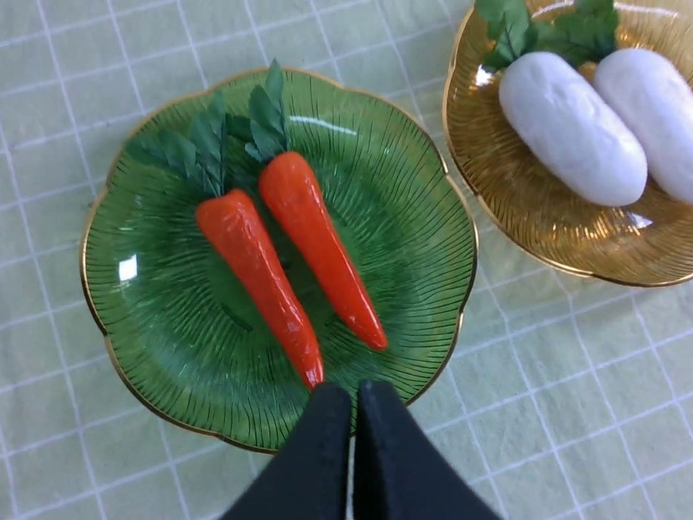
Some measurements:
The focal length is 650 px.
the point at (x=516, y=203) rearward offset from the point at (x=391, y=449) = 380 mm
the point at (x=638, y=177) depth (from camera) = 450 mm
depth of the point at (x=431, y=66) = 499 mm
